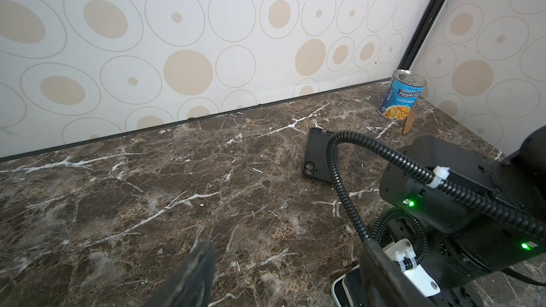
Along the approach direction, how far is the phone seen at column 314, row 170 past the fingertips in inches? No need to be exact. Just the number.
12
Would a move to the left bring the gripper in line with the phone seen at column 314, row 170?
no
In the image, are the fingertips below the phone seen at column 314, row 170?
yes
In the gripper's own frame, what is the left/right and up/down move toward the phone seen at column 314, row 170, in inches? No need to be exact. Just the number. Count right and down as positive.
[3, 7]
